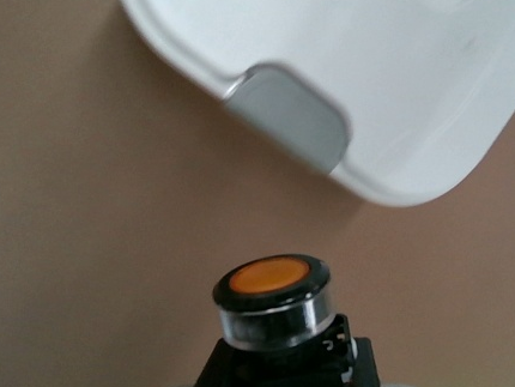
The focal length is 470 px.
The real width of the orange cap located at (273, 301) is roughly 3.2 centimeters.
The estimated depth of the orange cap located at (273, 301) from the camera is 12.9 centimeters.
